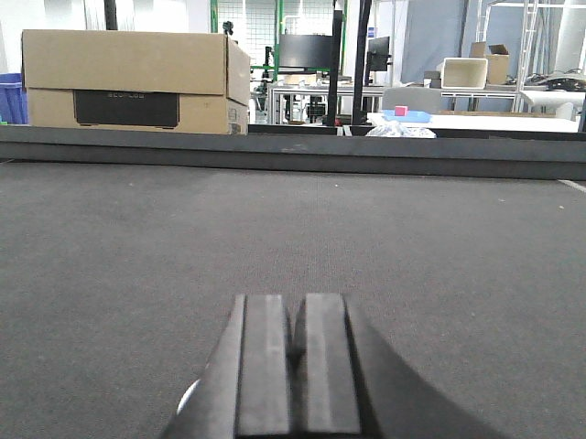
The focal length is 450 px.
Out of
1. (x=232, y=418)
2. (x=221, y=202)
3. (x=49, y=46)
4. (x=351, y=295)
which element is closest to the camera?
(x=232, y=418)

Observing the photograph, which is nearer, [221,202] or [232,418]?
[232,418]

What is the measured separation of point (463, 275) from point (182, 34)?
760 mm

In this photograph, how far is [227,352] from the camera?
92mm

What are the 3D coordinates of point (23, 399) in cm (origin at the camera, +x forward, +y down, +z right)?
(32.0, 13.6, -19.0)

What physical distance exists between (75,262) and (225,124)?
1.779ft

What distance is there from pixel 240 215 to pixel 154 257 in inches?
7.32

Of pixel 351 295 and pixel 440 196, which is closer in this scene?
pixel 351 295

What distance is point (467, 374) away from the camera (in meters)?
0.357

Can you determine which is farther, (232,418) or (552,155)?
(552,155)

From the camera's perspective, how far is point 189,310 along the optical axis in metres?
0.440

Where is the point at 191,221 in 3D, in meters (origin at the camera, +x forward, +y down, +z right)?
(0.677, 0.023, -0.152)

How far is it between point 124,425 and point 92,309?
0.550ft

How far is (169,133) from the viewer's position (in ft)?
3.251

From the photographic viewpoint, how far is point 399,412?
0.237 ft

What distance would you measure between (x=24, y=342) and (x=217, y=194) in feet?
1.521

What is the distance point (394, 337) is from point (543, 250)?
0.313m

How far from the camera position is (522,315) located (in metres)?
0.443

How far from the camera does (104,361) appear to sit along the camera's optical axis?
14.28 inches

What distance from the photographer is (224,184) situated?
88.4 centimetres

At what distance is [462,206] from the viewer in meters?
0.771

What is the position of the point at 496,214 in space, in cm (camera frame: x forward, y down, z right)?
(73.7, 1.3, 33.0)

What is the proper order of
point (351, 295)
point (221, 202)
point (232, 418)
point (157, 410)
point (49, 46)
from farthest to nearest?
point (49, 46), point (221, 202), point (351, 295), point (157, 410), point (232, 418)
